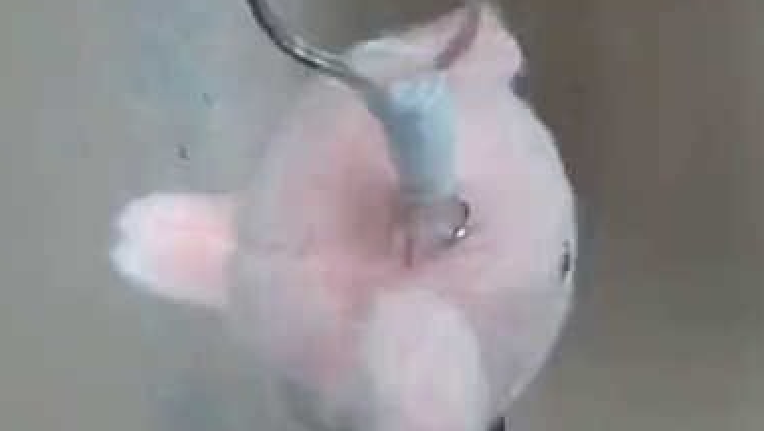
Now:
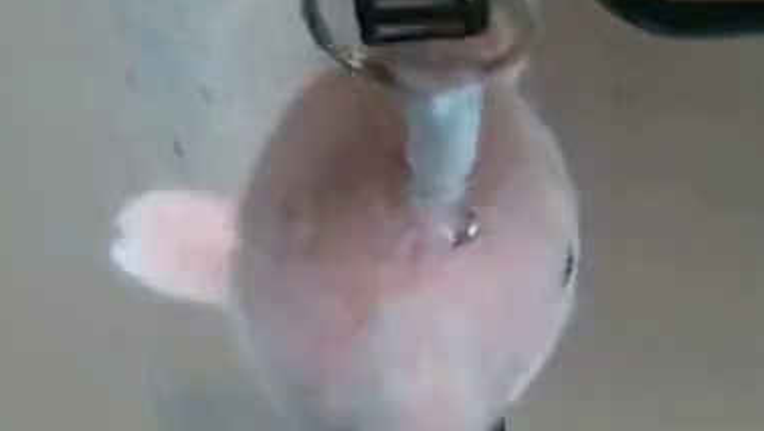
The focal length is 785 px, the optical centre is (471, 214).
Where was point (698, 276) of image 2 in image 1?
[668, 262]
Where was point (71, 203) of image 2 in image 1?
[78, 204]
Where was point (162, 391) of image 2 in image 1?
[161, 393]
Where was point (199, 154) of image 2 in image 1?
[198, 155]
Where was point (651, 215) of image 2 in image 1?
[620, 204]
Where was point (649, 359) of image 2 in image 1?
[629, 347]
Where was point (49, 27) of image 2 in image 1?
[63, 38]
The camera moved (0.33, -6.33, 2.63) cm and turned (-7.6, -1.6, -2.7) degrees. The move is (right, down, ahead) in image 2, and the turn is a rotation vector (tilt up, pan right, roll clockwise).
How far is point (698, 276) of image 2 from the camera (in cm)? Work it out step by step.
In image 1: (668, 262)
Lens distortion: small
Corrected for the turn = (668, 262) rotated by (7.6, 1.6, 2.7) degrees = (691, 168)
Parallax in y = 168 - 276 = -108 px
Pixels from centre = 168 - 214 = -46 px
Depth = (focal length * move down - pixels from centre * move ahead) / parallax = (785 * (-6.33) - (-46) * 2.63) / (-108) = (-4969.05 - (-120.98)) / (-108) = -4848.07 / (-108) = 44.9 cm
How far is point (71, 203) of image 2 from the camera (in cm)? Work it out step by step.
In image 1: (78, 204)
Lens distortion: small
Corrected for the turn = (78, 204) rotated by (7.6, 1.6, 2.7) degrees = (104, 82)
Parallax in y = 82 - 203 = -121 px
Pixels from centre = 82 - 214 = -132 px
Depth = (focal length * move down - pixels from centre * move ahead) / parallax = (785 * (-6.33) - (-132) * 2.63) / (-121) = (-4969.05 - (-347.16)) / (-121) = -4621.89 / (-121) = 38.2 cm
